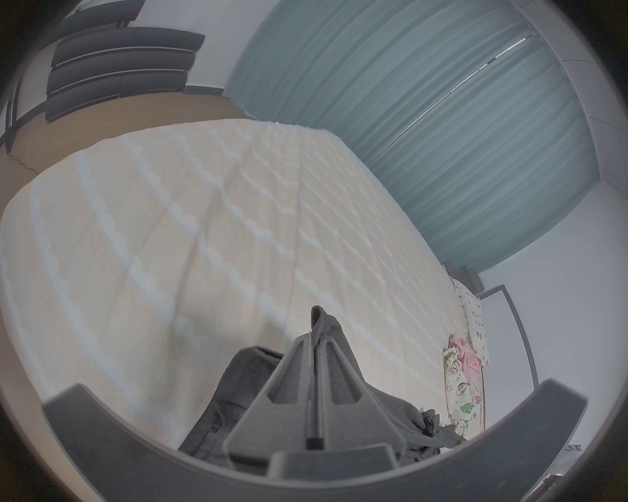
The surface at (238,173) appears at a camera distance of 10.5 inches.
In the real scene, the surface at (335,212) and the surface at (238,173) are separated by 9.3 inches, point to point.
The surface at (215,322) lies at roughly 5.7 inches from the camera.
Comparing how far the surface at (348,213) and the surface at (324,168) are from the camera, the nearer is the surface at (348,213).
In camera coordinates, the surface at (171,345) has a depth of 4.3 inches.
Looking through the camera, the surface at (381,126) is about 44.1 inches away.
